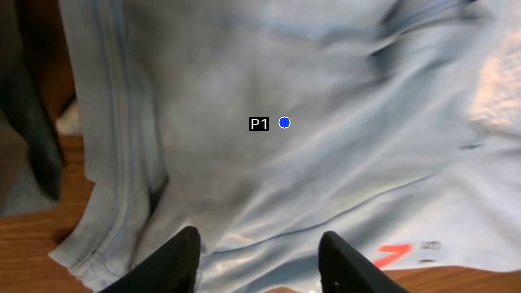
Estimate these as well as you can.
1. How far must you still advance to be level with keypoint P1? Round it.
0.07 metres.
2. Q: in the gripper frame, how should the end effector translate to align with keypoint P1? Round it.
0.01 metres to the right; 0.02 metres up.
